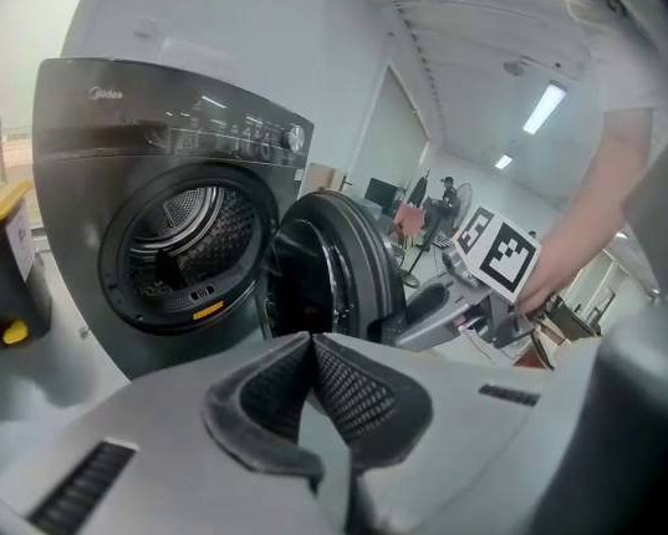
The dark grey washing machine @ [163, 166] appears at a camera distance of 0.2 m.
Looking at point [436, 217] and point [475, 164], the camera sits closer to point [436, 217].
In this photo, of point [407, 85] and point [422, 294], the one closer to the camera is point [422, 294].
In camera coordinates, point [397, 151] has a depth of 3.2 m.
